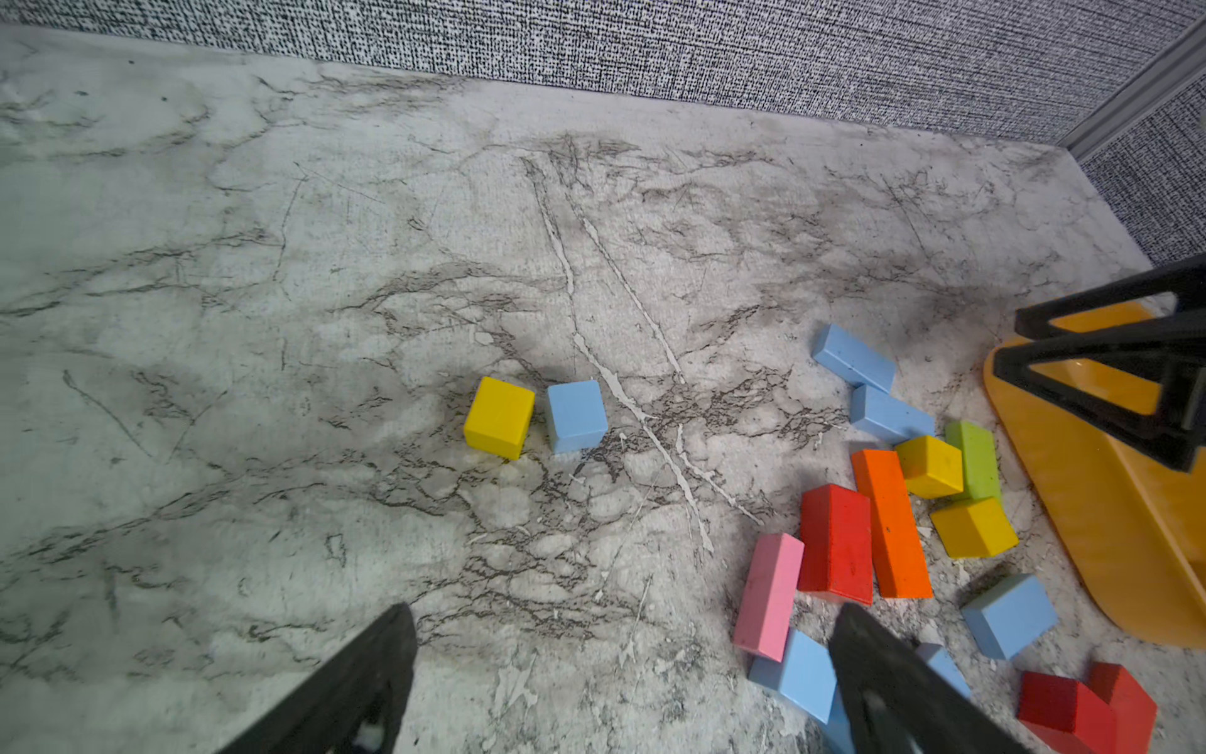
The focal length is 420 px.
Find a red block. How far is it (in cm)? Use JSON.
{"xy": [835, 511], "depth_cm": 24.7}
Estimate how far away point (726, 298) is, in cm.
32.5
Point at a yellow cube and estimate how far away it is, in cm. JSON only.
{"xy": [500, 412], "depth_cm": 21.9}
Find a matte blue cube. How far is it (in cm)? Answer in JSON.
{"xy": [575, 401], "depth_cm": 23.1}
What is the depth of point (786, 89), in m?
0.449
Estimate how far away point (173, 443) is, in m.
0.202
